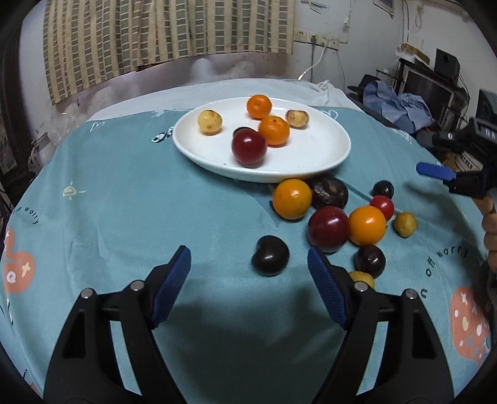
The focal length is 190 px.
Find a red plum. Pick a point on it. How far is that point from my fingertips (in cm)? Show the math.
Where the fingertips would meet: at (248, 247), depth ≈ 13.1 cm
Red plum: at (248, 147), depth ≈ 20.5 cm
Forward = object depth - fingertip depth = 20.5 - 13.1 = 7.4 cm
Right of the fingertips ≈ 0.1 cm
Down from the fingertips ≈ -9.0 cm
Total distance = √(forward² + right² + down²) = √(7.4² + 0.1² + (-9.0)²) = 11.7 cm
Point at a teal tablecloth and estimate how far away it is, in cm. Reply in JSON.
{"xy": [155, 218], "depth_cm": 17.7}
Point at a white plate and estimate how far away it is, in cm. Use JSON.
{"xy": [311, 162], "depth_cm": 23.8}
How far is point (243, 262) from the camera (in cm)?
15.0
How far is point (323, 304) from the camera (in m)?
0.123
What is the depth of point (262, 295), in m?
0.131
